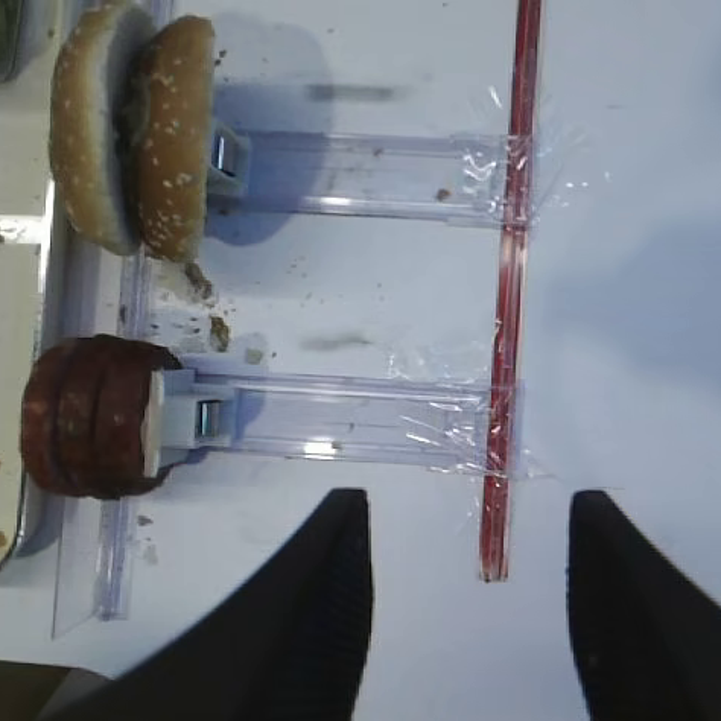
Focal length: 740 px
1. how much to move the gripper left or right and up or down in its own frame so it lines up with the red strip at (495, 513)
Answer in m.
right by 0.011m, down by 0.111m
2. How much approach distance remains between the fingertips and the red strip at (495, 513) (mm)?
170mm
